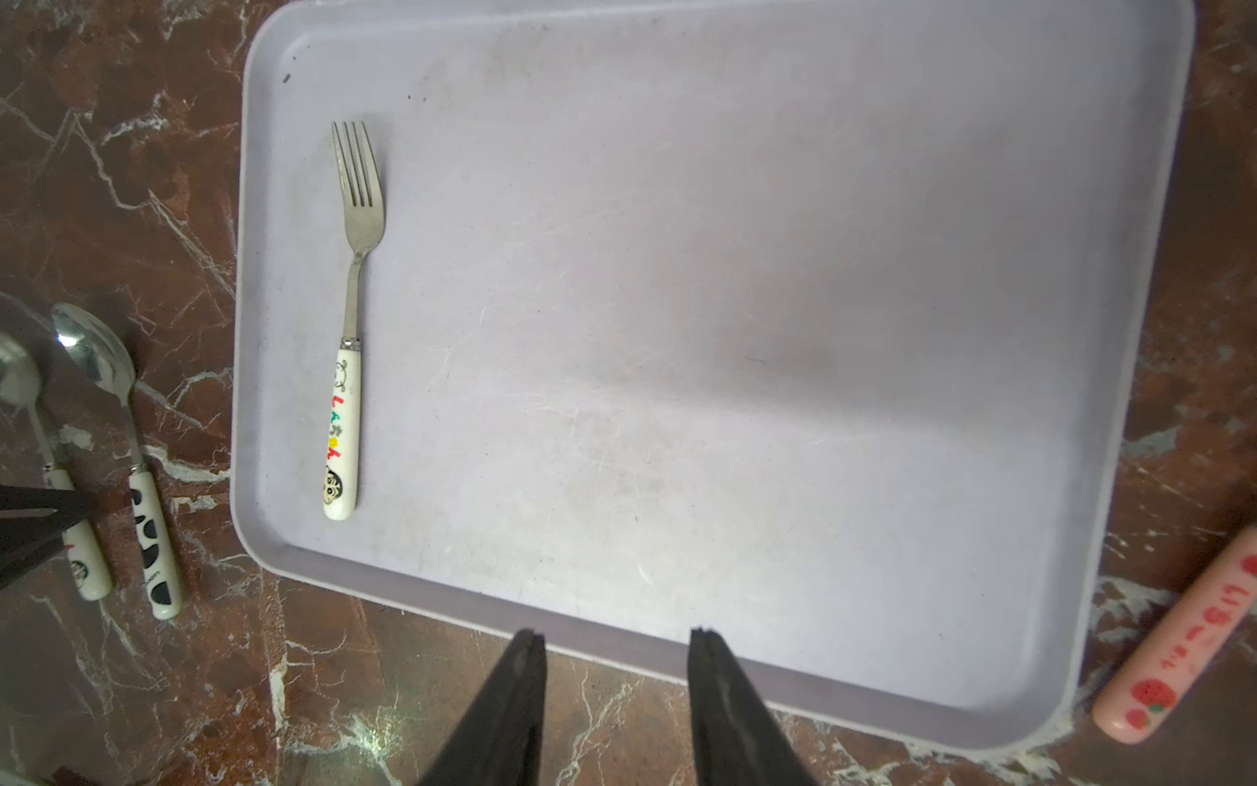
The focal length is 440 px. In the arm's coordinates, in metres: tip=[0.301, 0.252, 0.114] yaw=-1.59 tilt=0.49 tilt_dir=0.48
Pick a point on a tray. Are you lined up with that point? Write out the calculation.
Tray: at (761, 260)
Going straight down, the gripper lands at: (677, 509)
Offset right in the picture ≈ 0.033 m
Offset up in the picture ≈ 0.100 m
Picture right, in the arm's axes = (cos(yaw), sin(yaw)) = (cos(-1.59), sin(-1.59)) = (-0.019, -1.000)
Picture up, in the arm's axes = (-sin(yaw), cos(yaw)) = (1.000, -0.019)
Move = offset right * picture right + offset up * picture up = 0.033 * (-0.019, -1.000) + 0.100 * (1.000, -0.019) = (0.099, -0.035) m
Target = tip + move = (0.301, 0.252) + (0.099, -0.035) = (0.400, 0.217) m
Length of the move = sqrt(0.099^2 + (-0.035)^2) = 0.105 m
Lined up (within 0.02 m)? 0.105 >= 0.02, so no
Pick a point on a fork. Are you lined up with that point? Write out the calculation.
Fork: at (355, 162)
Going straight down, the gripper lands at: (677, 509)
Offset right in the picture ≈ -0.163 m
Offset up in the picture ≈ 0.154 m
Picture right, in the arm's axes = (cos(yaw), sin(yaw)) = (cos(-1.59), sin(-1.59)) = (-0.019, -1.000)
Picture up, in the arm's axes = (-sin(yaw), cos(yaw)) = (1.000, -0.019)
Move = offset right * picture right + offset up * picture up = -0.163 * (-0.019, -1.000) + 0.154 * (1.000, -0.019) = (0.157, 0.160) m
Target = tip + move = (0.301, 0.252) + (0.157, 0.160) = (0.458, 0.412) m
Length of the move = sqrt(0.157^2 + 0.160^2) = 0.224 m
Lined up (within 0.02 m)? 0.224 >= 0.02, so no
